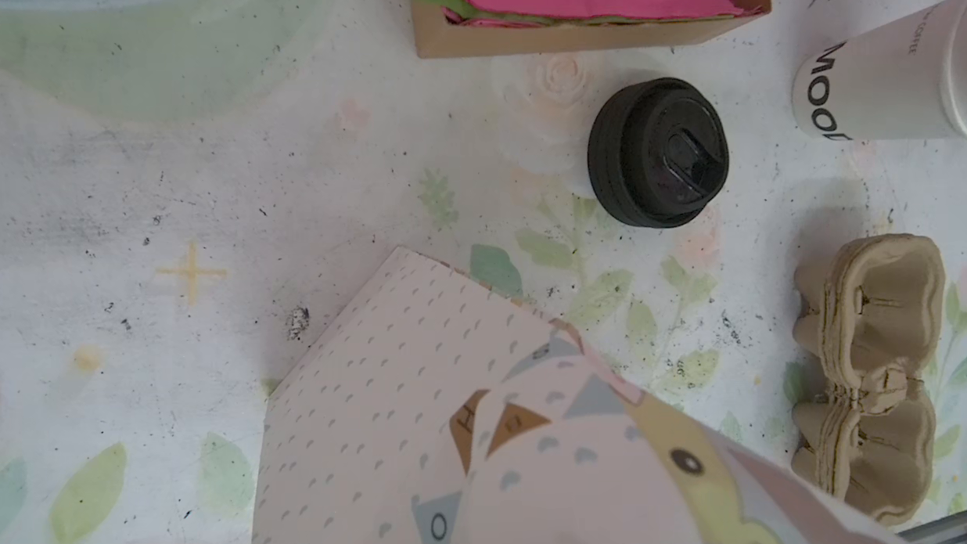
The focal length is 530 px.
(1) 8.4 inches wide hole, the black lid at (656, 153) pass or not
Options: No | Yes
Solution: Yes
(2) Of the black lid at (656, 153) and the cardboard box at (443, 39), which has the smaller depth?
Options: the cardboard box | the black lid
Solution: the cardboard box
